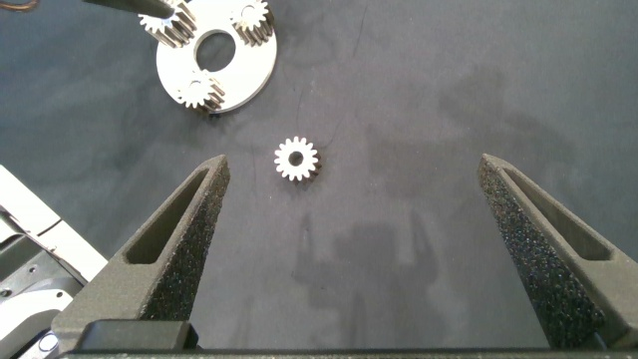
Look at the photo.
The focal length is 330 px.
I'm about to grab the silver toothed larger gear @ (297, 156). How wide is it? About 3.9 centimeters.
